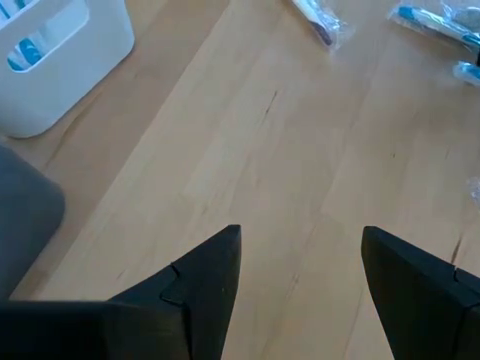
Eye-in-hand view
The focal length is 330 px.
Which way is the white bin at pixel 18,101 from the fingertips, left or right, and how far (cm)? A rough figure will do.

17 centimetres left, more or less.

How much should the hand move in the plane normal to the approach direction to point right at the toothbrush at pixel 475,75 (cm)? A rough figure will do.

It's 17 centimetres right and 5 centimetres up in the gripper's frame.

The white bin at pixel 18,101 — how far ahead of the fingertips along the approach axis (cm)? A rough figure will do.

10 centimetres or so.

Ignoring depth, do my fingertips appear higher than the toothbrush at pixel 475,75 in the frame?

No.

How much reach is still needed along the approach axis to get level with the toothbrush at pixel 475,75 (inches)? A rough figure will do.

The toothbrush at pixel 475,75: 8 inches.

